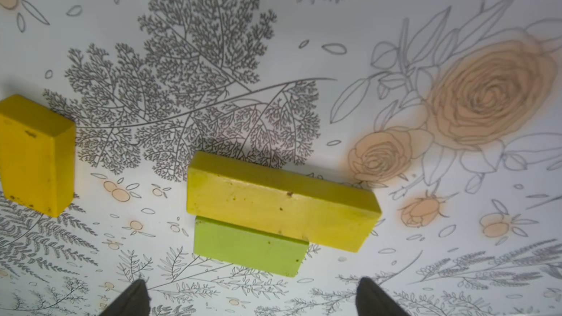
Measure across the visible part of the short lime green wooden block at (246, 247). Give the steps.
Real size ≈ 5.9 cm
Edges: (194, 235), (302, 260)
Size in pixels = √((302 − 194)² + (260 − 235)²) = 111 px
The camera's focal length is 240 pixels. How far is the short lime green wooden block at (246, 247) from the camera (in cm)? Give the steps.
Distance from the camera = focal length × real size ÷ size in pixels = 240 × 5.9 ÷ 111 = 12.8 cm
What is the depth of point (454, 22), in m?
0.079
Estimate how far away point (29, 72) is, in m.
0.109
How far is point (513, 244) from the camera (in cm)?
12.5
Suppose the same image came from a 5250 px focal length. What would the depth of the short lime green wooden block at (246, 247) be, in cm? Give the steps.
Distance from the camera = focal length × real size ÷ size in pixels = 5250 × 5.9 ÷ 111 = 279.1 cm
